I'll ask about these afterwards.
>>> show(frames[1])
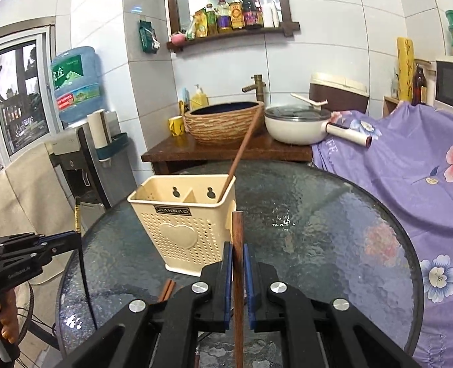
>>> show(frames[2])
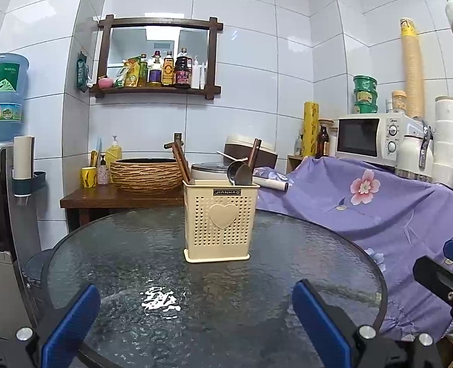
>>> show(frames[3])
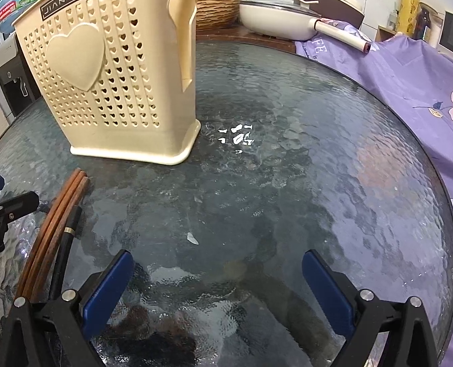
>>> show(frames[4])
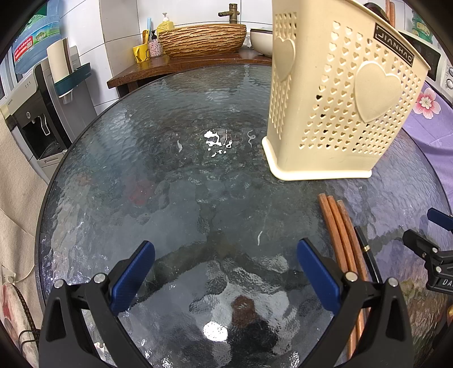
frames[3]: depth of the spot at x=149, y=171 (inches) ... 6.2
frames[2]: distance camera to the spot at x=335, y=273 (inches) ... 17.5
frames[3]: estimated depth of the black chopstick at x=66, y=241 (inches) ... 4.2
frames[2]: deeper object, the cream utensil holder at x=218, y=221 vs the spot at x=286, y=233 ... spot at x=286, y=233
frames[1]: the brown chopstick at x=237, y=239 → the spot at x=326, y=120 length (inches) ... 28.7
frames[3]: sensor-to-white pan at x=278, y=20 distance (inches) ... 18.1
